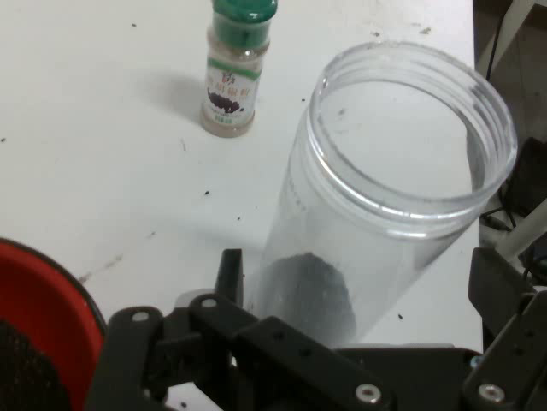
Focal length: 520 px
Input: So how far away from us is pixel (x=508, y=154) in this picture?
Options: 153 millimeters | 76 millimeters
Output: 153 millimeters
Input: How far off is pixel (x=310, y=140) from whoever took this picture?
Options: 150 millimeters | 81 millimeters
Output: 150 millimeters
Input: Pixel (x=384, y=274) vs pixel (x=460, y=290): is the first one farther from the camera?
Options: No | Yes
Output: No
Input: Say the depth of pixel (x=32, y=168).
Options: 329 millimeters | 171 millimeters | 634 millimeters
Output: 329 millimeters
Input: Which is closer: pixel (x=460, y=324), pixel (x=357, y=321)?
Options: pixel (x=357, y=321) | pixel (x=460, y=324)
Output: pixel (x=357, y=321)
Input: need distance pixel (x=310, y=140) to pixel (x=460, y=290)
Options: 123 millimeters | 222 millimeters
Output: 222 millimeters
Input: Measure how far pixel (x=357, y=321) and pixel (x=508, y=154) are from each other.
Options: 98 millimeters | 48 millimeters
Output: 98 millimeters
